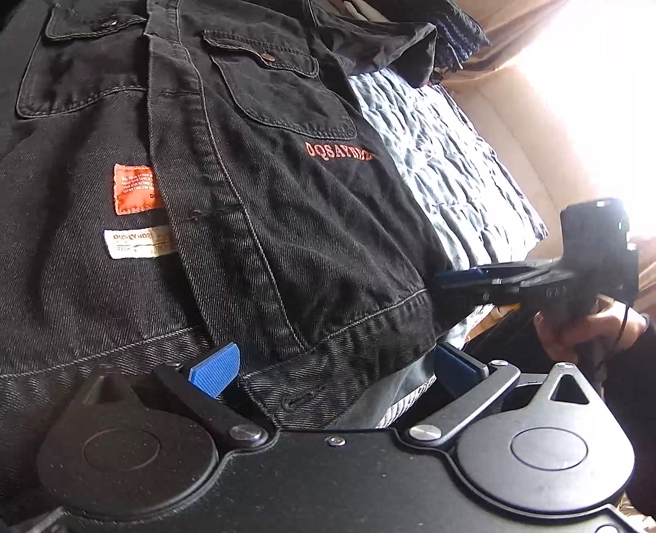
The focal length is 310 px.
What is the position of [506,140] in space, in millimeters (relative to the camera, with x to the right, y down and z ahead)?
(838, -640, 1235)

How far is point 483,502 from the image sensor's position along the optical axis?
0.037m

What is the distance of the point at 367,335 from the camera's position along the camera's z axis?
0.194 m

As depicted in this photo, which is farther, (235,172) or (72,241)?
(235,172)

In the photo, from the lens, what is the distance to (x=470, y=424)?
0.062 meters

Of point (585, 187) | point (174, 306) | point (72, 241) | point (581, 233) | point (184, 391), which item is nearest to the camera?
point (184, 391)

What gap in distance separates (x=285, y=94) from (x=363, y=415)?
0.285 metres

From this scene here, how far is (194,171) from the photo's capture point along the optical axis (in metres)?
0.158

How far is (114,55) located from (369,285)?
0.262m

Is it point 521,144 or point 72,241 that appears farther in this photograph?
point 521,144

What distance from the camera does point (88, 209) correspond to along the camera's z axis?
10.7 cm

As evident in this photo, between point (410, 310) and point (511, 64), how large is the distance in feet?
5.187

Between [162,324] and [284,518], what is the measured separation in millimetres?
113

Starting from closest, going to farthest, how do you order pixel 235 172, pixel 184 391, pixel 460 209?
pixel 184 391 < pixel 235 172 < pixel 460 209

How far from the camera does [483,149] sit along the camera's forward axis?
714 mm

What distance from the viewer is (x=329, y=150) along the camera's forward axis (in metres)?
0.260

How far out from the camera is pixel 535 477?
38mm

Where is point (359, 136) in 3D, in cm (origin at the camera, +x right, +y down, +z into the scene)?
(2.5, -14.2, 30.3)

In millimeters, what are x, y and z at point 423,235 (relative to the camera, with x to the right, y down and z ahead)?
(87, -34, 291)

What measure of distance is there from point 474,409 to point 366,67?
52.5 centimetres

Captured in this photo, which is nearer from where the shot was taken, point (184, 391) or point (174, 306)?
point (184, 391)

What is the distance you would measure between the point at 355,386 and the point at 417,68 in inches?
25.90

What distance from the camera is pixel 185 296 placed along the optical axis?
13.5 cm
